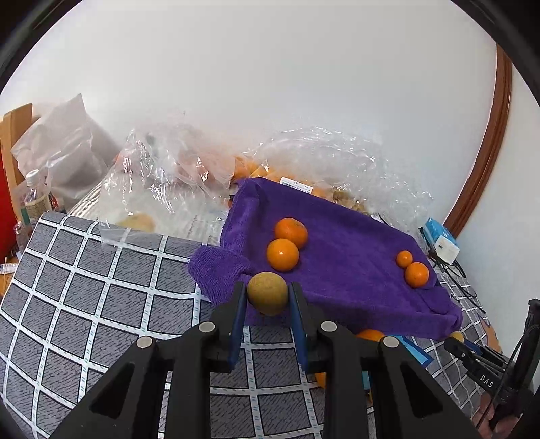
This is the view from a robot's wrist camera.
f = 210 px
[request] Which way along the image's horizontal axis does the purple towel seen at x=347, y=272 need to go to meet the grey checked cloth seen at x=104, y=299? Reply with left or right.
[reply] Left
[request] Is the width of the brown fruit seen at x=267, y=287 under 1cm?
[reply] No
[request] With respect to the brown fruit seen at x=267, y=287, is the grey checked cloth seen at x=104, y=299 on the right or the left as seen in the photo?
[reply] Left
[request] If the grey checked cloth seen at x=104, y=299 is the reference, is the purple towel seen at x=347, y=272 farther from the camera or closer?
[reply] Farther
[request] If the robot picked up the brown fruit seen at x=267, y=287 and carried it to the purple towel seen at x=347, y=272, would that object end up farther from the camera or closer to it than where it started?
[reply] Farther
